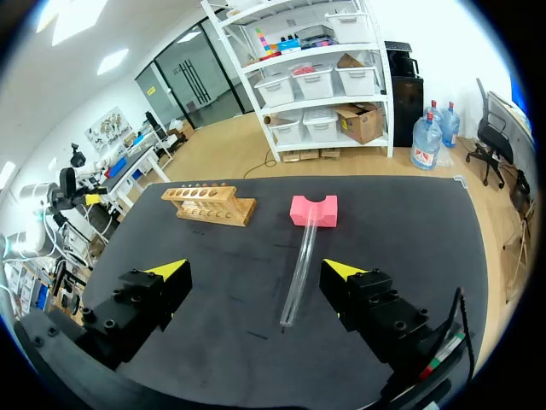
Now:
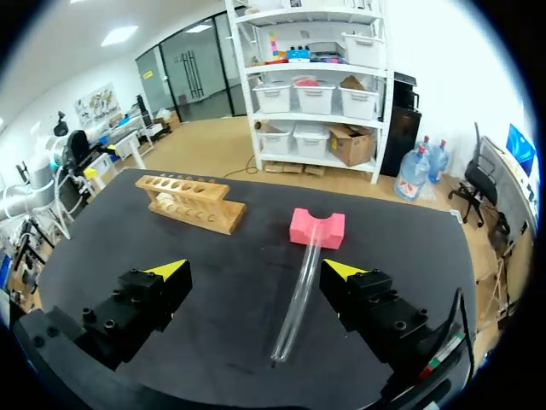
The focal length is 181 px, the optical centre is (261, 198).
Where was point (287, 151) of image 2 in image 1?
[301, 139]
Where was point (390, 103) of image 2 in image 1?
[388, 74]
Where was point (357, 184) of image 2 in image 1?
[374, 160]
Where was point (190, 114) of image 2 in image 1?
[202, 120]
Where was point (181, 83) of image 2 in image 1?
[185, 92]
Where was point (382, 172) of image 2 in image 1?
[396, 145]
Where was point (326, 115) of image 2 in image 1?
[329, 98]
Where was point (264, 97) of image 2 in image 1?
[267, 92]
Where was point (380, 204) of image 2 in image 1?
[376, 180]
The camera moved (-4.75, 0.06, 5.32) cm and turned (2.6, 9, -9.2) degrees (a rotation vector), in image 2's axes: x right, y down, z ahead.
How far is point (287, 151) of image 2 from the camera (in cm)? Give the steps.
Match in image 1: (301, 139)
Lens distortion: small
Corrected for the turn = (301, 139) rotated by (-2.6, -9, 9.2) degrees = (280, 154)
Disparity in x = 280 - 287 = -7 px, too small to triangulate
Depth ~ 160.0 cm
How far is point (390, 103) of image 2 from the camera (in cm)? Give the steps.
Match in image 1: (388, 74)
Lens distortion: too large to triangulate
Depth ~ 92.2 cm
